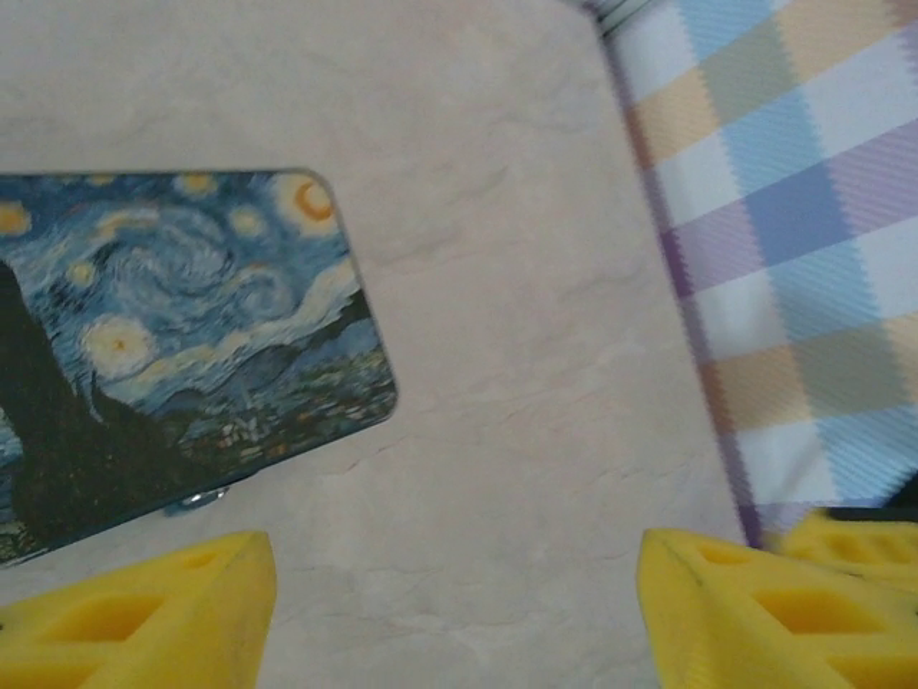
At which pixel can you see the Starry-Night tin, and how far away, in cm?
(174, 346), 21.6 centimeters
